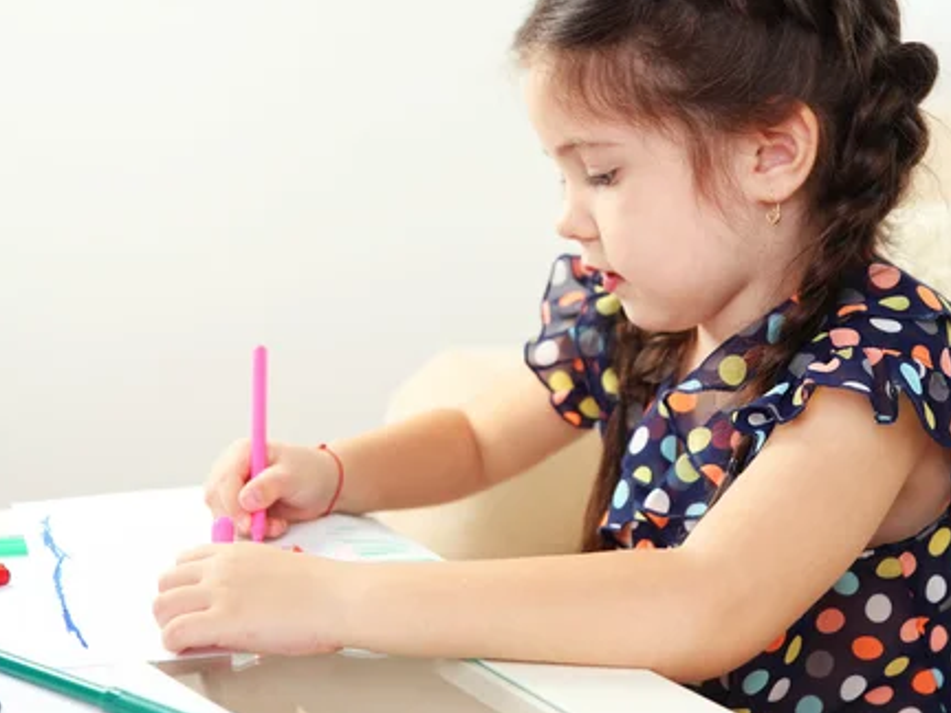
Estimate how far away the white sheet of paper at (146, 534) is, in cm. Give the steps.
Endpoints: (28, 600), (434, 555)
Physical size ≈ 21.1 cm
Size in pixels = √((434 − 28)² + (600 − 555)²) = 408 px
Focal length ≈ 1550 px
Depth = focal length × physical size / size in pixels = 1550 × 21.1 / 408 = 80.2 cm
